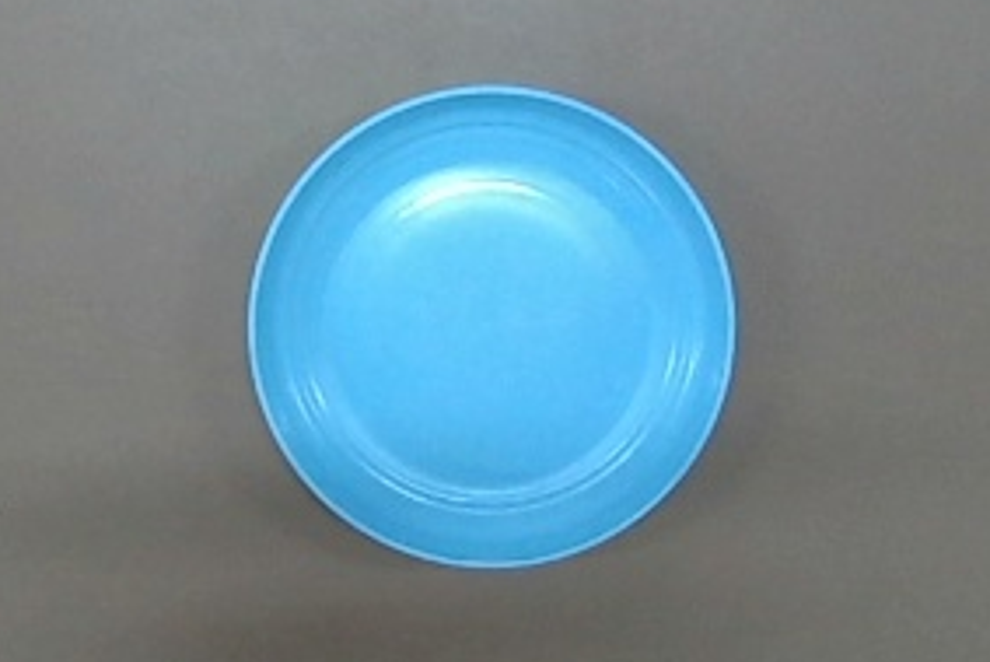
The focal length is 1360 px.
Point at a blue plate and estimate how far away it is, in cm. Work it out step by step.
Location: (488, 281)
Edges: (250, 327), (732, 327)
Span in the image = 732 - 250 = 482 px
True span ≈ 19.6 cm
Distance from the camera = focal length · true span / span in the image = 1360 · 19.6 / 482 = 55.3 cm
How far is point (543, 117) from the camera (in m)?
0.56
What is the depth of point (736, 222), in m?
0.57
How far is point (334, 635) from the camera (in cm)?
58.6
